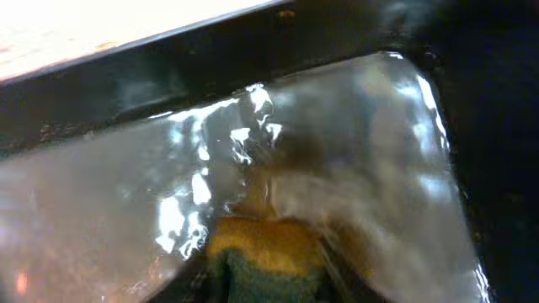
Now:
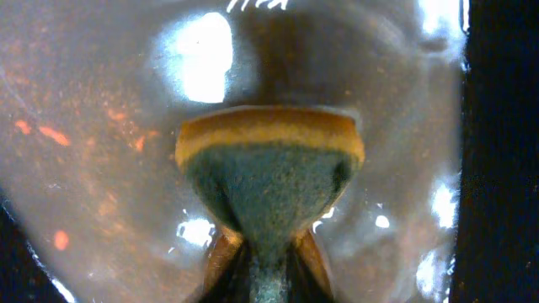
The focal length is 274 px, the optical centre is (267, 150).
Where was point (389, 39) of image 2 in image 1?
[409, 265]
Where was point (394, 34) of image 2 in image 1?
[413, 260]
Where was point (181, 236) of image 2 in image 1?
out of view
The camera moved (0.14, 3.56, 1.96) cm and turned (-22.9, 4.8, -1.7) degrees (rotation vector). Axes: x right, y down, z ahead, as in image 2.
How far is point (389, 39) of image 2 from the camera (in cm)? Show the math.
Same point in image 1: (409, 265)
Lens distortion: small
Corrected for the turn = (409, 265) rotated by (22.9, -4.8, 1.7) degrees = (370, 151)
Parallax in y = 151 - 39 = 112 px
Pixels from centre = 151 - 150 = 1 px
Depth = (focal length * move down - pixels from centre * move ahead) / parallax = (274 * 3.56 - 1 * 1.96) / 112 = (975.44 - 1.96) / 112 = 973.48 / 112 = 8.7 cm
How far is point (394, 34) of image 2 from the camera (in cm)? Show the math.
Same point in image 1: (413, 260)
Lens distortion: small
Corrected for the turn = (413, 260) rotated by (22.9, -4.8, 1.7) degrees = (374, 147)
Parallax in y = 147 - 34 = 113 px
Pixels from centre = 147 - 150 = -3 px
Depth = (focal length * move down - pixels from centre * move ahead) / parallax = (274 * 3.56 - (-3) * 1.96) / 113 = (975.44 - (-5.88)) / 113 = 981.32 / 113 = 8.7 cm
